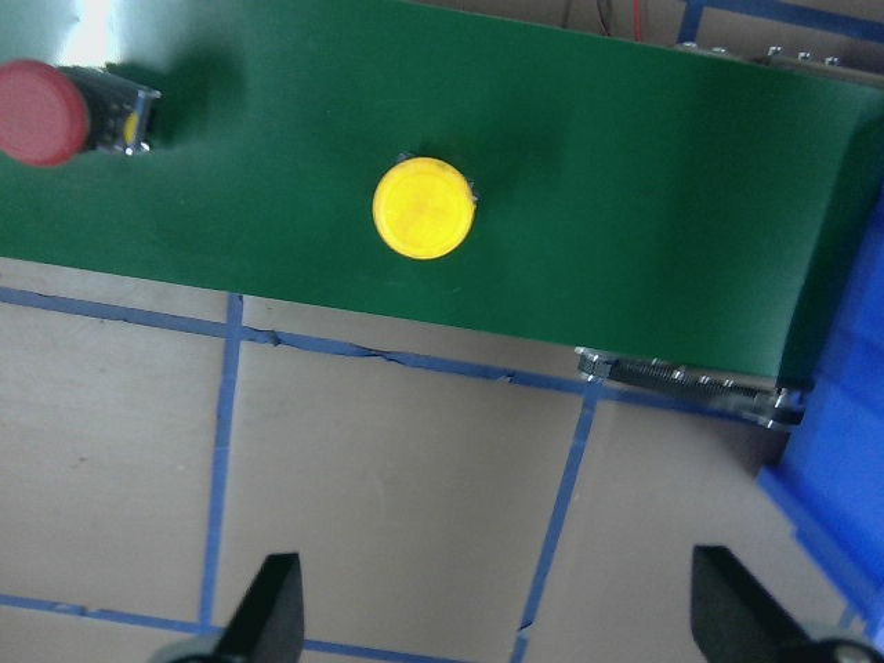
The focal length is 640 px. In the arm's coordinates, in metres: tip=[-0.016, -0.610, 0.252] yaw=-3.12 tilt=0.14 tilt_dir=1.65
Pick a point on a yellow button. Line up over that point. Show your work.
Yellow button: at (424, 203)
Where the gripper would land: (460, 323)
Gap right in the image ≈ -0.017 m
Gap up in the image ≈ 0.081 m
Image right, in the arm's axes = (cos(yaw), sin(yaw)) = (cos(-3.12), sin(-3.12)) = (-1.000, -0.022)
Image up, in the arm's axes = (-sin(yaw), cos(yaw)) = (0.022, -1.000)
Move = gap right × image right + gap up × image up = -0.017 × (-1.000, -0.022) + 0.081 × (0.022, -1.000) = (0.019, -0.081) m
Target = tip + move = (-0.016, -0.610) + (0.019, -0.081) = (0.003, -0.691) m
Distance to move = √(0.019² + (-0.081)²) = 0.083 m
Lined up before the move (within 0.02 m)? 0.083 ≥ 0.02, so no
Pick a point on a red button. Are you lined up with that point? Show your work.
Red button: at (44, 113)
Where the gripper would land: (460, 323)
Gap right in the image ≈ -0.166 m
Gap up in the image ≈ 0.122 m
Image right, in the arm's axes = (cos(yaw), sin(yaw)) = (cos(-3.12), sin(-3.12)) = (-1.000, -0.022)
Image up, in the arm's axes = (-sin(yaw), cos(yaw)) = (0.022, -1.000)
Move = gap right × image right + gap up × image up = -0.166 × (-1.000, -0.022) + 0.122 × (0.022, -1.000) = (0.169, -0.118) m
Target = tip + move = (-0.016, -0.610) + (0.169, -0.118) = (0.153, -0.728) m
Distance to move = √(0.169² + (-0.118)²) = 0.206 m
Lined up (within 0.02 m)? 0.206 ≥ 0.02, so no
